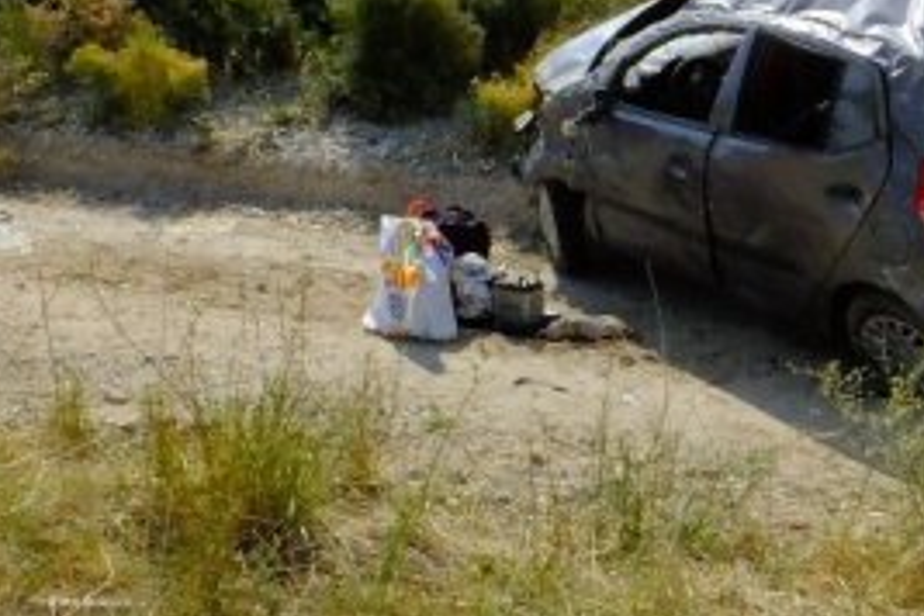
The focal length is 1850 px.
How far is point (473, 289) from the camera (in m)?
9.391
